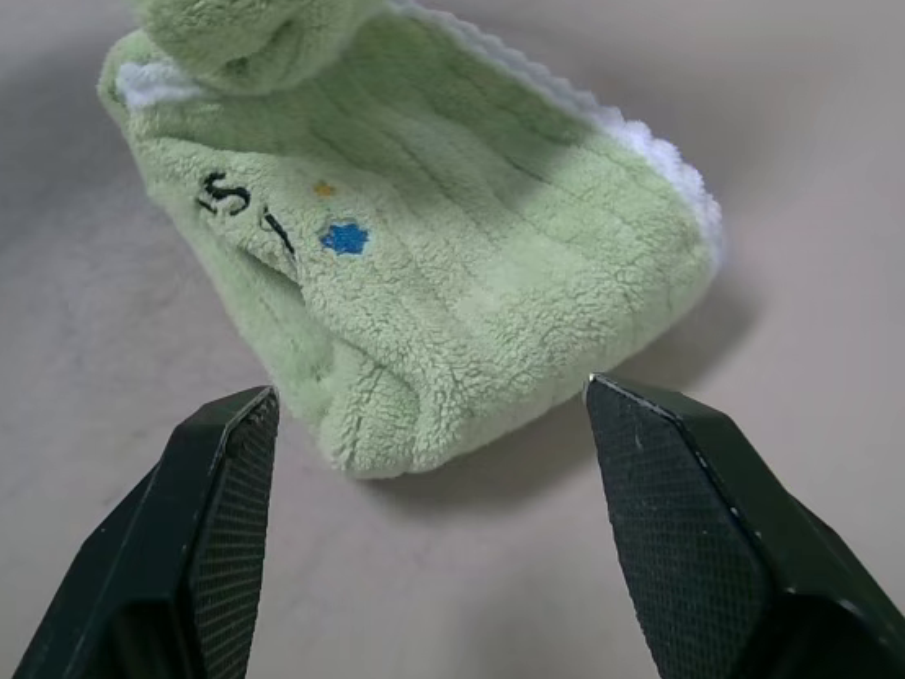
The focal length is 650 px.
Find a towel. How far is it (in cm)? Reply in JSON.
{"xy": [433, 286], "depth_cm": 14.9}
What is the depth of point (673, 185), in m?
0.15
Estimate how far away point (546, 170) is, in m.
0.17
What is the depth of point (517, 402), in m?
0.14
